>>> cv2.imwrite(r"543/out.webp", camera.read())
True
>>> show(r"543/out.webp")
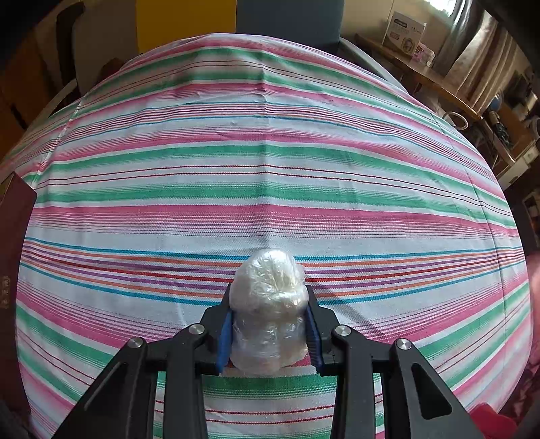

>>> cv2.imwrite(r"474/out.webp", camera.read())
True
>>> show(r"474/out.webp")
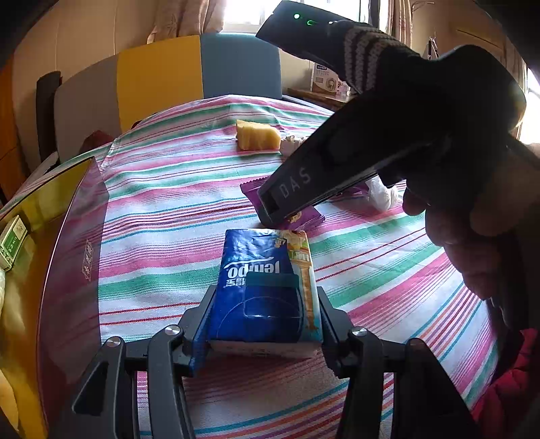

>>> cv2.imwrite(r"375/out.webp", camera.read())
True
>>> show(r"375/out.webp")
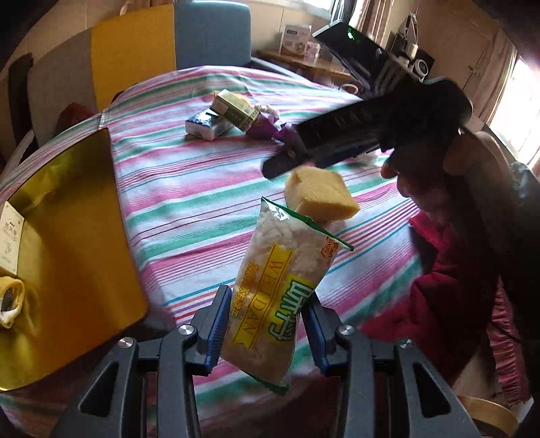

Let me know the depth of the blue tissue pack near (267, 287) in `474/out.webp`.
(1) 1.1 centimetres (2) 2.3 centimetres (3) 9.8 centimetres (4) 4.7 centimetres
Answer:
3
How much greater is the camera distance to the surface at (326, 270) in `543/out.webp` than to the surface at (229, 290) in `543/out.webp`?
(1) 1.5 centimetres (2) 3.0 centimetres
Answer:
2
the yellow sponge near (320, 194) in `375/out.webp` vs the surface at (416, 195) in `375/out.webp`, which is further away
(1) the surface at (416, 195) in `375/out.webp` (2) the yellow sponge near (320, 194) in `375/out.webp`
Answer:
2
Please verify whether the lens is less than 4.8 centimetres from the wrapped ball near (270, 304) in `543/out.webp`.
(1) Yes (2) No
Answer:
2
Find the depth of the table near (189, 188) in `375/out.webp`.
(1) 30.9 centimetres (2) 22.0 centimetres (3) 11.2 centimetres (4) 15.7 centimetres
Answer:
2
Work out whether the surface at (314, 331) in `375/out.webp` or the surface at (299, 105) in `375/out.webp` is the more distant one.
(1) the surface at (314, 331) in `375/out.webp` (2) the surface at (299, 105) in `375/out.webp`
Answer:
2
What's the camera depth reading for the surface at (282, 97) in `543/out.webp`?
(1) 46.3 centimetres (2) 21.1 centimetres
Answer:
2
